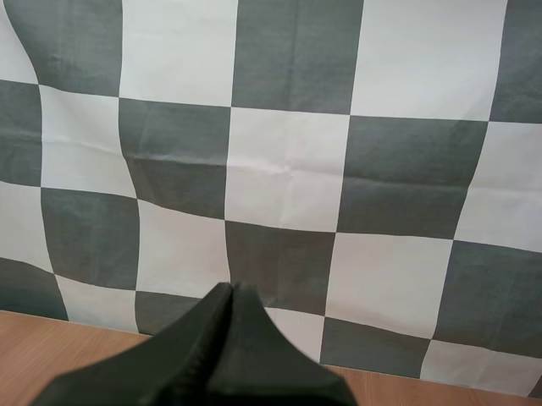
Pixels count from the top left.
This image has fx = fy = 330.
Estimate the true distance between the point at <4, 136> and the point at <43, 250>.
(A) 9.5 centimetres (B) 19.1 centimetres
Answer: B
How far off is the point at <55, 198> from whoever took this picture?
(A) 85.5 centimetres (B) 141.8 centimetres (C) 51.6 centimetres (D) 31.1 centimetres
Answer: C
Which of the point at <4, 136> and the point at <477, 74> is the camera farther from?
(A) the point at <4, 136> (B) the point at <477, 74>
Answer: A
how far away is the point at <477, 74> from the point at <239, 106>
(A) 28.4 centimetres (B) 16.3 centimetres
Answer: A
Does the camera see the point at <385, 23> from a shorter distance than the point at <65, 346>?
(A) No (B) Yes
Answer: B
